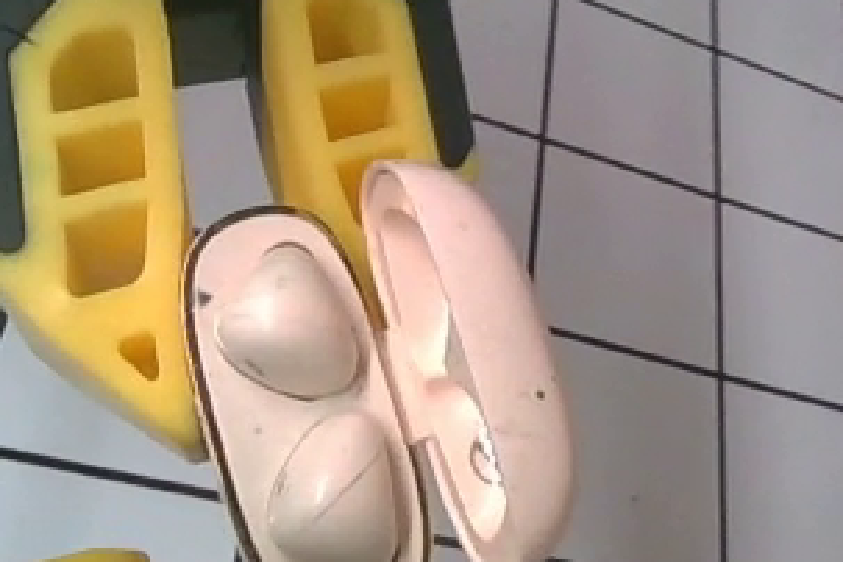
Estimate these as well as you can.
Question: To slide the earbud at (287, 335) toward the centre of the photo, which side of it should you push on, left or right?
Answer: left

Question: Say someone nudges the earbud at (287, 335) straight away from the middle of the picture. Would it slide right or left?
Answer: left

